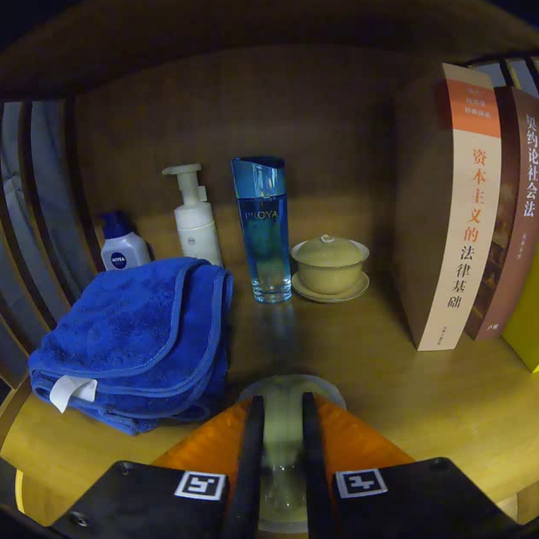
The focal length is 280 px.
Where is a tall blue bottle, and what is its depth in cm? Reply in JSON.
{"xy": [264, 230], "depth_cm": 26.1}
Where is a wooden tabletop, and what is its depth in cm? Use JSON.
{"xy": [453, 398], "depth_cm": 18.2}
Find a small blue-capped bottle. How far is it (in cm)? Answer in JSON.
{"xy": [123, 243], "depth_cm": 30.2}
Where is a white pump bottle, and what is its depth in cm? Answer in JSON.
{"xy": [193, 217], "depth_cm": 29.7}
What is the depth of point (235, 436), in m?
0.10
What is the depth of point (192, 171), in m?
0.28
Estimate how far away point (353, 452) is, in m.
0.08
